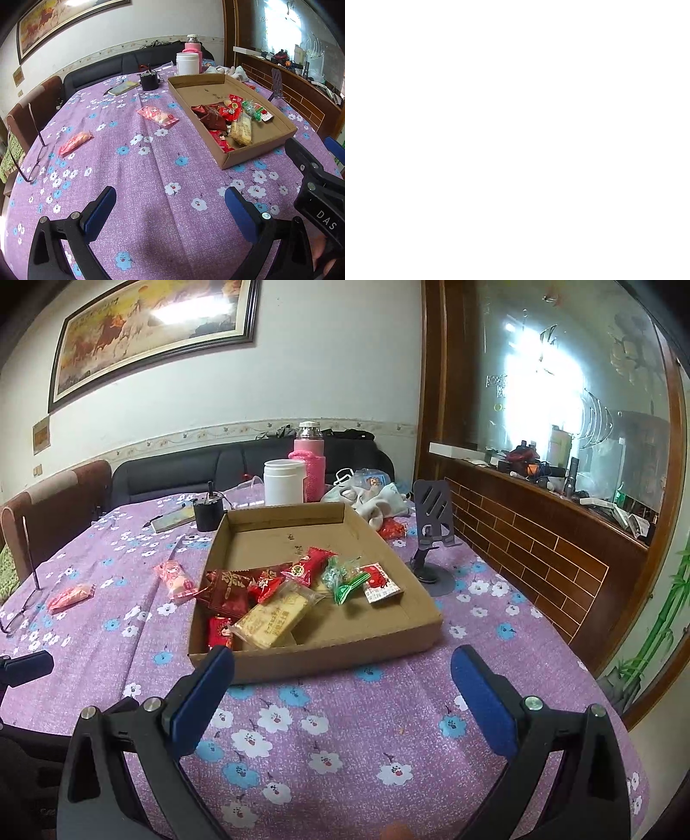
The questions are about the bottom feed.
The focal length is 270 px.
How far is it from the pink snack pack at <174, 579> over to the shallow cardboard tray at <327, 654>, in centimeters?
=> 21.9 centimeters
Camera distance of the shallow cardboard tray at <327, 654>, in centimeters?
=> 18.7 centimeters
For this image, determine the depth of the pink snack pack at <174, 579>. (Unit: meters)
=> 0.276 meters
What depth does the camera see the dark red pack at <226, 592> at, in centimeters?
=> 22.3 centimeters
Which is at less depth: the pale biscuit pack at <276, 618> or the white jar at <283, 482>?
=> the pale biscuit pack
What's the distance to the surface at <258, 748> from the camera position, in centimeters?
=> 14.1 centimeters
